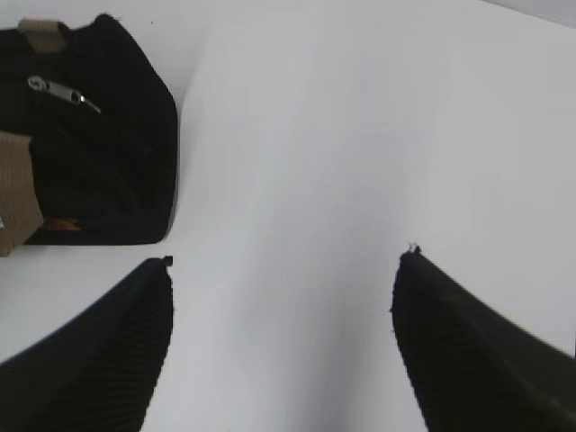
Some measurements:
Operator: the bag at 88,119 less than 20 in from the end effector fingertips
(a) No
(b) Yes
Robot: (b)
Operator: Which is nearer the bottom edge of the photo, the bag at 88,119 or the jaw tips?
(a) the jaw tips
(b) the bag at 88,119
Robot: (a)
